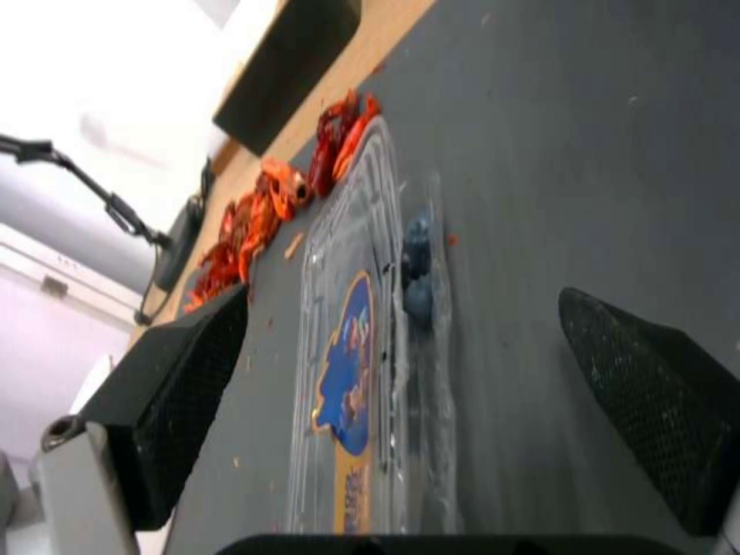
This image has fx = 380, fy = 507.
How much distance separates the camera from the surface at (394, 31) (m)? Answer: 0.383
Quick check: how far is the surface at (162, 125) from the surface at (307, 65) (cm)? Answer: 41.7
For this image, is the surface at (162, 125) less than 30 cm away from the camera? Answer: No
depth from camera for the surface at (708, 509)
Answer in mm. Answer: 74
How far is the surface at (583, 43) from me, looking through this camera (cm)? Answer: 20.6
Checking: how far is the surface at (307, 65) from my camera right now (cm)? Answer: 48.8
